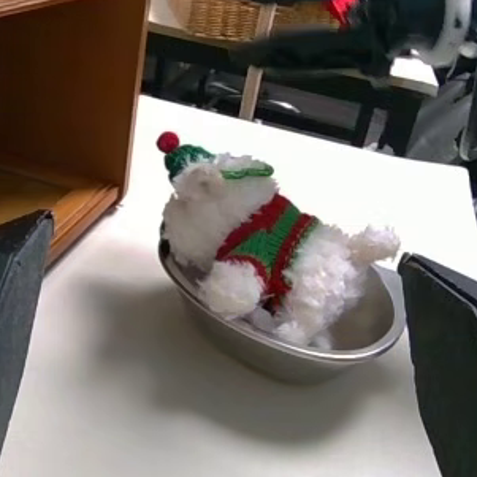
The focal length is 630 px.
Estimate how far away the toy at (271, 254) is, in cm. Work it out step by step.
Physical size ≈ 12.7 cm
Endpoints: (170, 201), (357, 299)
Size in pixels = √((357 − 170)² + (299 − 201)²) = 211 px
Distance = focal length × physical size / size in pixels = 630 × 12.7 / 211 = 37.9 cm
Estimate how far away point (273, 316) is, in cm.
36.6
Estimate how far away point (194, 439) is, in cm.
31.1
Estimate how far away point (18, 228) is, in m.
0.097
